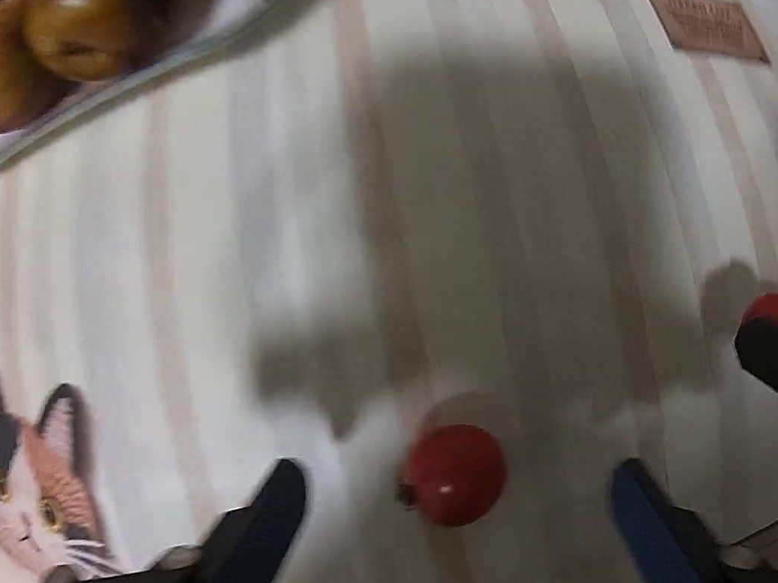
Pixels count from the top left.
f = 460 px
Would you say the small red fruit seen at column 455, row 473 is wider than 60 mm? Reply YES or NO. NO.
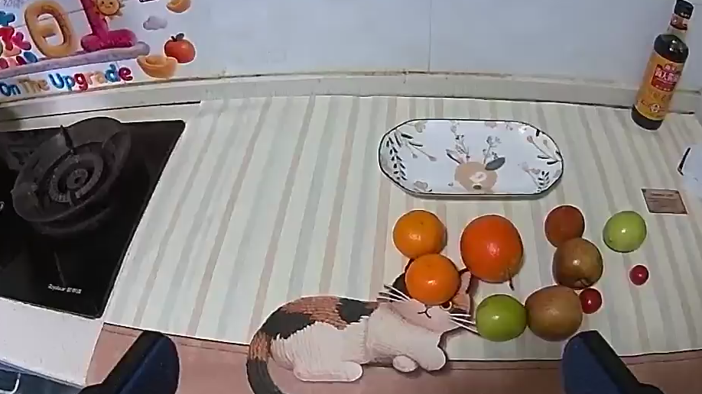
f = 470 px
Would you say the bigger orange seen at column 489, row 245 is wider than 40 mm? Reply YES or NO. YES.
